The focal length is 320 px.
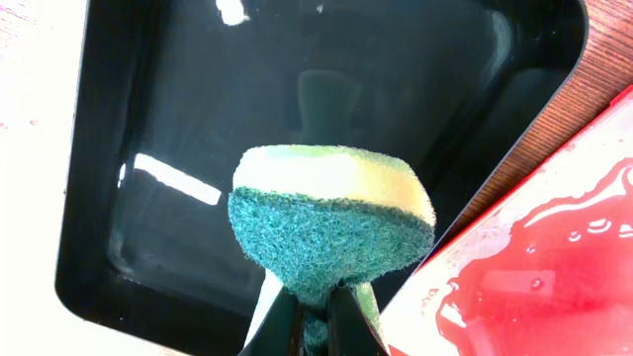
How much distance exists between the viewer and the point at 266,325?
0.213 ft

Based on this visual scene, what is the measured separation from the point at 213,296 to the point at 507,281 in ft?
0.703

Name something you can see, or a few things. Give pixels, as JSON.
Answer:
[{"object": "green-and-yellow sponge", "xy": [331, 214]}]

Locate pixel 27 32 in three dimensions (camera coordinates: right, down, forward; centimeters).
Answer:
(-15.5, -7.9, 17.0)

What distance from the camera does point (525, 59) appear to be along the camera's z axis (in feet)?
0.494

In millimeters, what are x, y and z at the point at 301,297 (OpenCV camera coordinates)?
(-4, 29, 79)

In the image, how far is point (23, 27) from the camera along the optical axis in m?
0.169

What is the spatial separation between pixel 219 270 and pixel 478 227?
18.0 centimetres

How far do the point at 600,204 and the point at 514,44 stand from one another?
0.117m

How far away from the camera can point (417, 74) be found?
168 mm

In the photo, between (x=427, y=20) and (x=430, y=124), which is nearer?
(x=427, y=20)

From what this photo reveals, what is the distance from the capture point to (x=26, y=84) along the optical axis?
7.17 inches

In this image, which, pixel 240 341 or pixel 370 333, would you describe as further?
pixel 240 341

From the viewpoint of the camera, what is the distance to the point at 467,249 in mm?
212

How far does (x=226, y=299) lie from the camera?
24.3 centimetres

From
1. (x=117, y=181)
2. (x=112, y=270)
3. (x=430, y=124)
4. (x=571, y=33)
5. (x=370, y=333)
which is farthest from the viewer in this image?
(x=112, y=270)

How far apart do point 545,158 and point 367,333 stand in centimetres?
18.0

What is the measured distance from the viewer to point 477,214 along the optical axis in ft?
0.667
